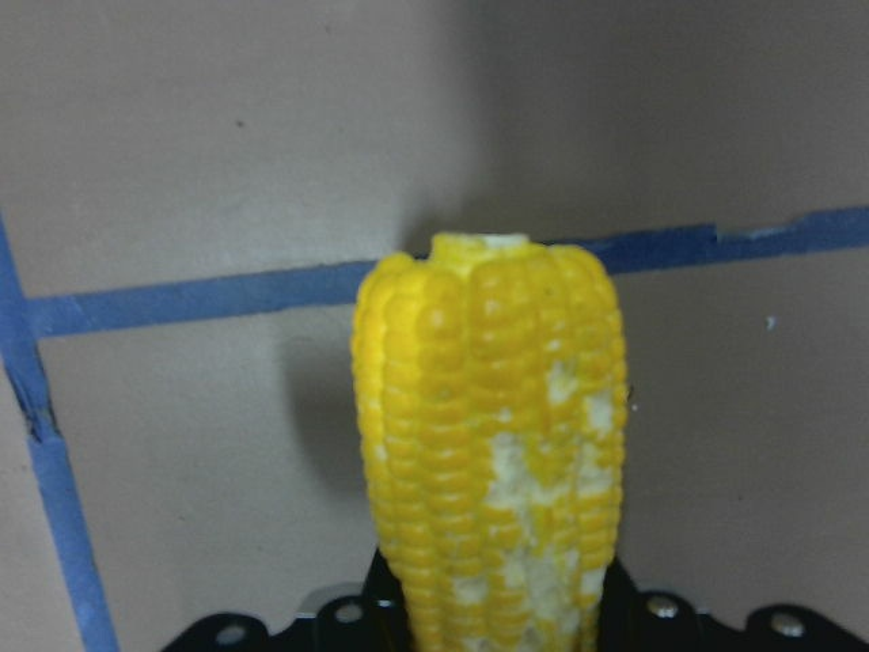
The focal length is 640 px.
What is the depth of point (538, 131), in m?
0.148
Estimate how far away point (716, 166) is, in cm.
15.0
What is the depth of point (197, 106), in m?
0.145
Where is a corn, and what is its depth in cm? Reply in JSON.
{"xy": [486, 342], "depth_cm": 10.2}
